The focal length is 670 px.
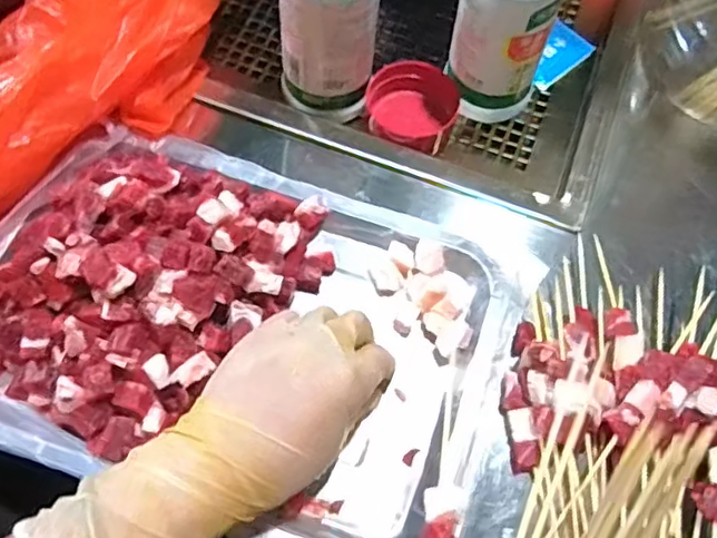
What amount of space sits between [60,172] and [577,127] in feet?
1.163

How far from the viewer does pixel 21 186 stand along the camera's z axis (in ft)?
1.328

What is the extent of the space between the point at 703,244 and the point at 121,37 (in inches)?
15.56

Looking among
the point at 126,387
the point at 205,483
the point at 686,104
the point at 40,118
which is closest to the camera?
the point at 205,483

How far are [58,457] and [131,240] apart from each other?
0.403ft

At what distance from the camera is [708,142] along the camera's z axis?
47.5cm

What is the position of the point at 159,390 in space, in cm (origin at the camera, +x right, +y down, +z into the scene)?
(-10.6, 6.5, 35.9)

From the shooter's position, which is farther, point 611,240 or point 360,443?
point 611,240

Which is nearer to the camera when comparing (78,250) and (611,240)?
(78,250)

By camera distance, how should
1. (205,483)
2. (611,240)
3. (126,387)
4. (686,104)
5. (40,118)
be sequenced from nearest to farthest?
1. (205,483)
2. (126,387)
3. (40,118)
4. (611,240)
5. (686,104)

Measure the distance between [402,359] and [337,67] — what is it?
0.631ft

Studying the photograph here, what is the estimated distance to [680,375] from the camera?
0.354 meters

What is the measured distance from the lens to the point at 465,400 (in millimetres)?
377

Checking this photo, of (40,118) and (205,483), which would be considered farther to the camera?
(40,118)

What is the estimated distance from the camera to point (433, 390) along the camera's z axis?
39.2 centimetres

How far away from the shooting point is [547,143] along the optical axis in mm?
493

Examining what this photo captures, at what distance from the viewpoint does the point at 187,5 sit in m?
0.443

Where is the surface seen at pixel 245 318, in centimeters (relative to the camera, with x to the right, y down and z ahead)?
(-6.4, 2.8, 38.3)

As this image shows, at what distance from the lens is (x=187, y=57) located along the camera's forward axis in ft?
1.513

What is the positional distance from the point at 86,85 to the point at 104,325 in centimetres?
15.0

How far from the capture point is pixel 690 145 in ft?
1.557

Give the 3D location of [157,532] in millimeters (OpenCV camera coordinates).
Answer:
(-84, 110, 281)

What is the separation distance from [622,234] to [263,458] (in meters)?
0.275
